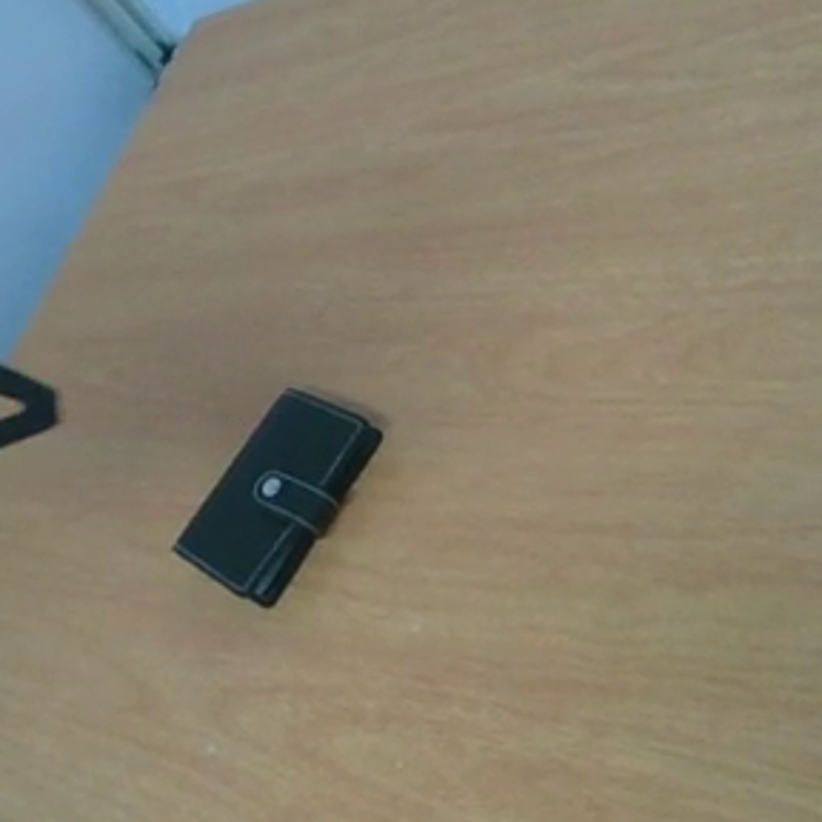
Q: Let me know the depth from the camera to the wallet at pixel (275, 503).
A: approximately 21 in
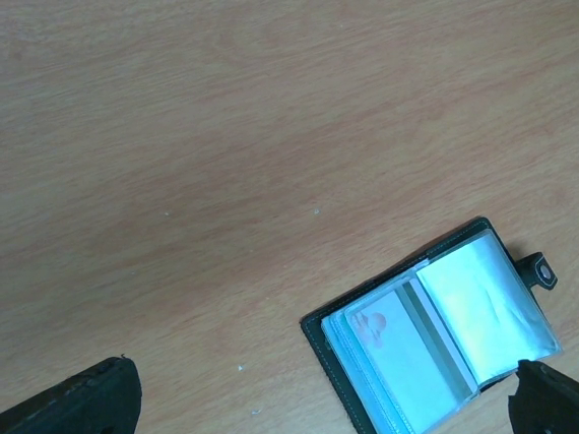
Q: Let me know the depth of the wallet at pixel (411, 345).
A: approximately 10 in
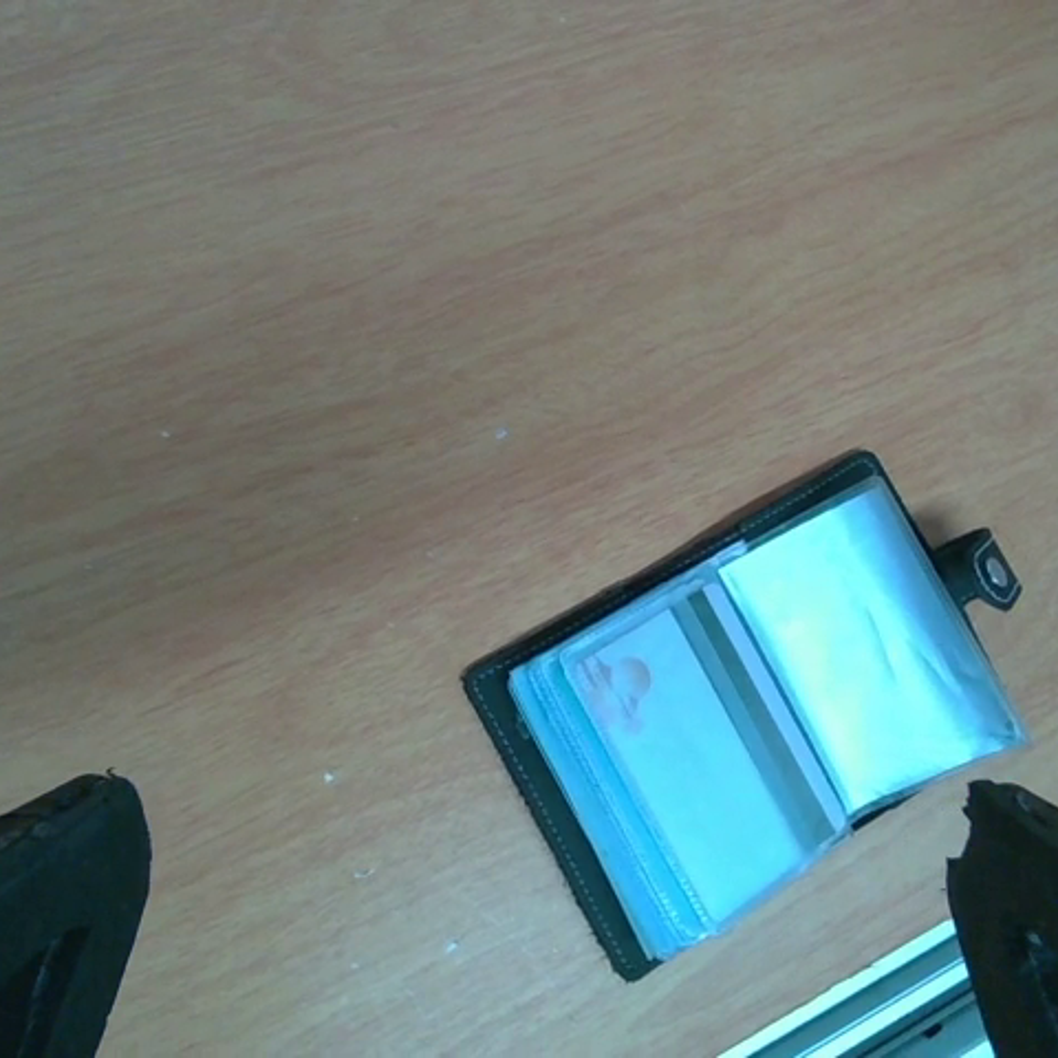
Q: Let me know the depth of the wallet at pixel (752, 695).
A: approximately 10 in
